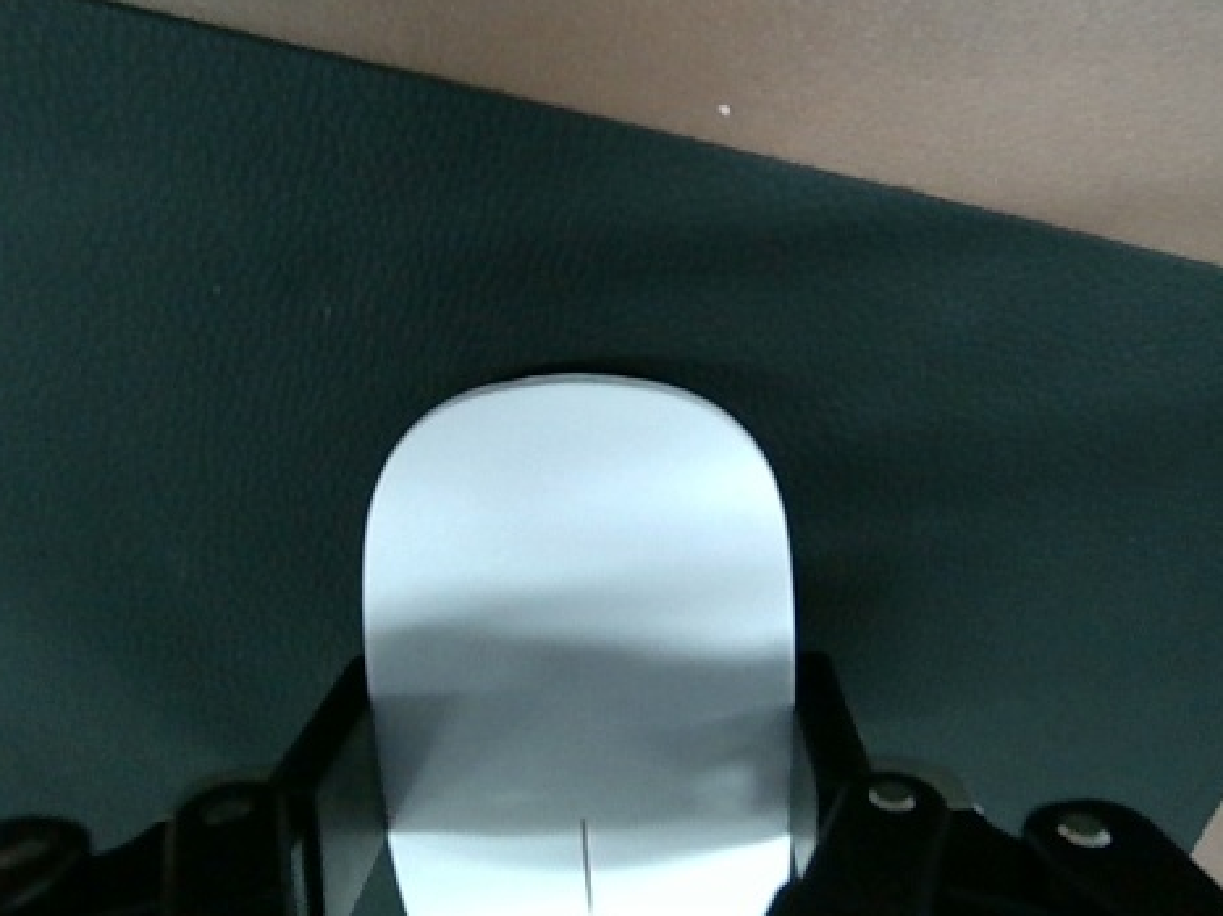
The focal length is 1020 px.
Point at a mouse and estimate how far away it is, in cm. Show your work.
Position in the image: (581, 618)
Edge pixels: (364, 668), (794, 647)
Span in pixels = √((794 − 364)² + (668 − 647)²) = 431 px
Real span ≈ 5.9 cm
Depth = focal length × real span ÷ span in pixels = 1020 × 5.9 ÷ 431 = 14.0 cm
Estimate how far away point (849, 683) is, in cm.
16.3
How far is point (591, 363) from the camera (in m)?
0.142
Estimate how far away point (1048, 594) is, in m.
0.158
